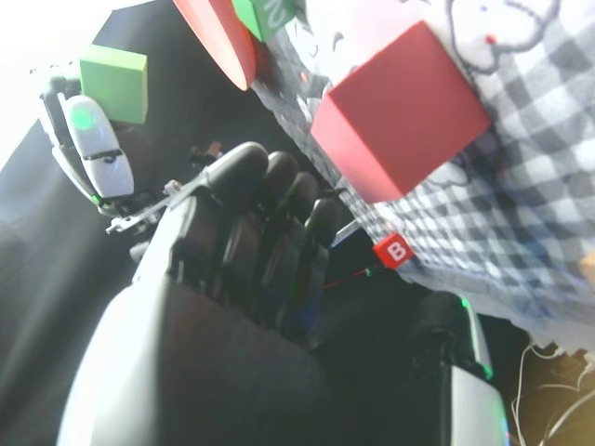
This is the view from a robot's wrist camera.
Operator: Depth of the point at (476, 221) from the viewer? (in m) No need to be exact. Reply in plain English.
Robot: Along the camera's viewing axis, the point at (476, 221) is 0.18m out.
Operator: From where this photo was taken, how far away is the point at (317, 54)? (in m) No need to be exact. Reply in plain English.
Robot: Along the camera's viewing axis, the point at (317, 54) is 0.21m out.
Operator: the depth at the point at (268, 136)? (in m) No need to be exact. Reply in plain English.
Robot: The camera is separated from the point at (268, 136) by 0.57m.
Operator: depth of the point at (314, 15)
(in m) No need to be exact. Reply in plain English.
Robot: In camera coordinates, the point at (314, 15) has a depth of 0.18m.
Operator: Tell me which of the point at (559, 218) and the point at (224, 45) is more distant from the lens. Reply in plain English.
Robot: Between the point at (559, 218) and the point at (224, 45), the greater distance from the camera belongs to the point at (224, 45).
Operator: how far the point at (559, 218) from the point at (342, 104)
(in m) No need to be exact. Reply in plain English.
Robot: The straight-line distance between the point at (559, 218) and the point at (342, 104) is 0.09m.
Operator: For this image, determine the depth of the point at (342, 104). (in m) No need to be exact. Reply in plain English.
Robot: The camera sees the point at (342, 104) at a depth of 0.11m.
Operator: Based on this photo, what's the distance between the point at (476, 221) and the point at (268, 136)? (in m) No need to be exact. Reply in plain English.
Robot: The direct distance between the point at (476, 221) and the point at (268, 136) works out to 0.46m.
